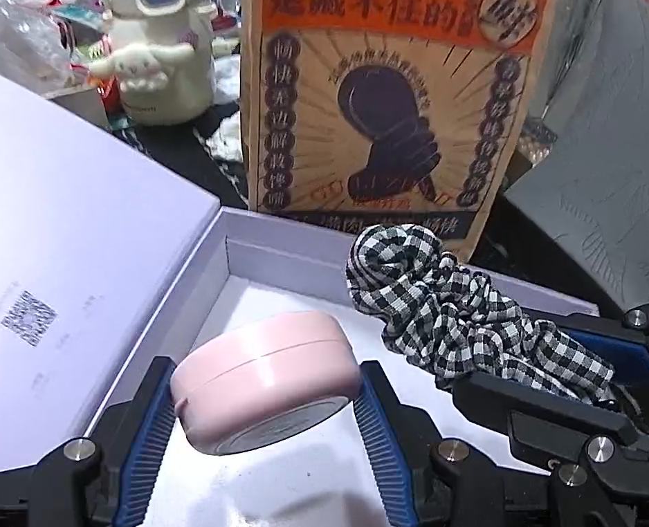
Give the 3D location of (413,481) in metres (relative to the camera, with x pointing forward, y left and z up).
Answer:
(0.074, -0.018, -0.042)

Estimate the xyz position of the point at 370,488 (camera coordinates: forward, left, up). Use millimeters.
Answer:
(188, -26, -110)

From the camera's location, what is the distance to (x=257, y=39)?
0.158 m

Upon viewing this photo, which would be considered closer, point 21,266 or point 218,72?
point 21,266

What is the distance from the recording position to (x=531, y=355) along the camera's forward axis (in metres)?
0.113

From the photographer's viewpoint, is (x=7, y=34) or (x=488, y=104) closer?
(x=488, y=104)

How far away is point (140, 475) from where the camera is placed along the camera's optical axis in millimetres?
73

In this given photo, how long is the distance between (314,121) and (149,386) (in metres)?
0.148

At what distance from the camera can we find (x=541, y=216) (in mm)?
719

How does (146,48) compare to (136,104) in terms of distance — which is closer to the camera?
(146,48)

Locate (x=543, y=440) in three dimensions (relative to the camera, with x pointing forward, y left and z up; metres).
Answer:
(0.091, -0.057, -0.044)

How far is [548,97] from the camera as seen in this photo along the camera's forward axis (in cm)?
137.3

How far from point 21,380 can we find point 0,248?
0.201 ft

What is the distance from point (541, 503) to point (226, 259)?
21.6cm

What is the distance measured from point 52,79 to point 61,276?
0.686ft

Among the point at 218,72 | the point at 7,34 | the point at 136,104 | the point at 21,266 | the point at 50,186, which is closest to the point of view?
the point at 21,266

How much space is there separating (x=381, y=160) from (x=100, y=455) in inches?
7.48

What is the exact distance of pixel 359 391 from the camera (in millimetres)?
109

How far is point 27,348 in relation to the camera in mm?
138

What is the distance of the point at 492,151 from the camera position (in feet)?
0.723

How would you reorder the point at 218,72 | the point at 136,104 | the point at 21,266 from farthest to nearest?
1. the point at 218,72
2. the point at 136,104
3. the point at 21,266

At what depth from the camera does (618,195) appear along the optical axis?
24.38 inches

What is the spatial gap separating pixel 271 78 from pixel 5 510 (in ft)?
0.601
